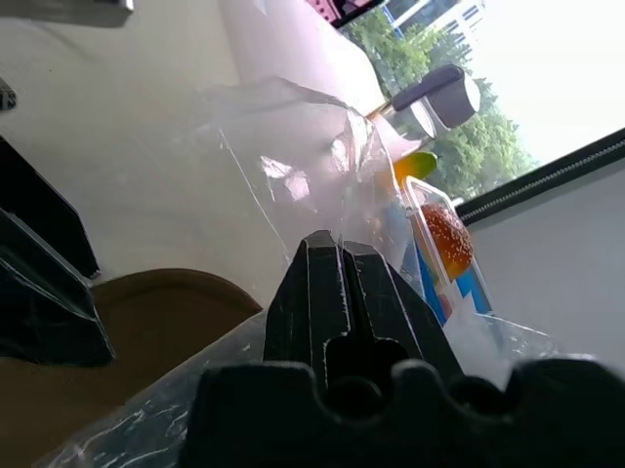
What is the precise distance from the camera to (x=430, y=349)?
0.209 ft

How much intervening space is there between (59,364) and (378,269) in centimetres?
9.1

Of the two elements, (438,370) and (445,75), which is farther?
(445,75)

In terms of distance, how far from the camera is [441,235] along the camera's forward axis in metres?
0.332

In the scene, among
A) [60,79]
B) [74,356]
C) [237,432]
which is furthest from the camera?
[60,79]

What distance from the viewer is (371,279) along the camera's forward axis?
0.076m

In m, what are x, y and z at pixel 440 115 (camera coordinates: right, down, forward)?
(0.121, -0.108, 0.349)

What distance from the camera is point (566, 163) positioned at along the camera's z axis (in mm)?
620

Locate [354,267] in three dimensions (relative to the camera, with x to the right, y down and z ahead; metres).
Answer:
(0.010, 0.007, 0.080)

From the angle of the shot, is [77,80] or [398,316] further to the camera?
[77,80]

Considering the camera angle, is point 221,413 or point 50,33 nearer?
point 221,413

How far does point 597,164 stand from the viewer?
60.1 cm

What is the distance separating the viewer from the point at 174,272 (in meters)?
0.196

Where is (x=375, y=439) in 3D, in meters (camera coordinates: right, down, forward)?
(0.009, 0.027, 0.050)

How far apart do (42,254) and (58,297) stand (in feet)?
0.038

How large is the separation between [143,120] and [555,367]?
0.894 ft

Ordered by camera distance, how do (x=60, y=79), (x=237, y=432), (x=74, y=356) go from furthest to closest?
(x=60, y=79), (x=74, y=356), (x=237, y=432)

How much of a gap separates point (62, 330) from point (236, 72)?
33.8 centimetres

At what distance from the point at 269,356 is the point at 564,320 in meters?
0.640

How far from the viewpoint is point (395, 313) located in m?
0.069

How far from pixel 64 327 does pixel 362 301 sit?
0.079 meters

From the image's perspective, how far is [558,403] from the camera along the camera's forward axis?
50 mm

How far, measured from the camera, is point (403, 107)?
1.121 feet
